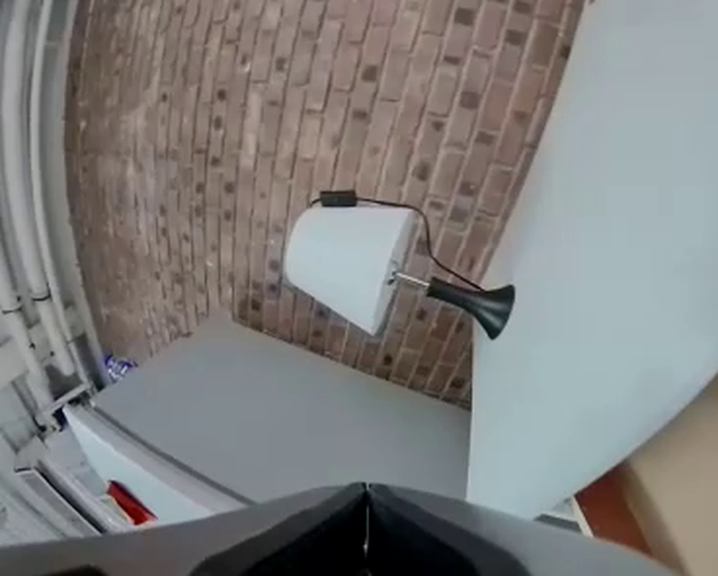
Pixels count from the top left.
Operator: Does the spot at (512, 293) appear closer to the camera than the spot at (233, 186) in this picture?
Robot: Yes
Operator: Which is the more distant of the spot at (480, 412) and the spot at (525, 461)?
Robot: The spot at (480, 412)
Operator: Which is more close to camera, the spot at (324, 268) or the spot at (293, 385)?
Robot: The spot at (324, 268)
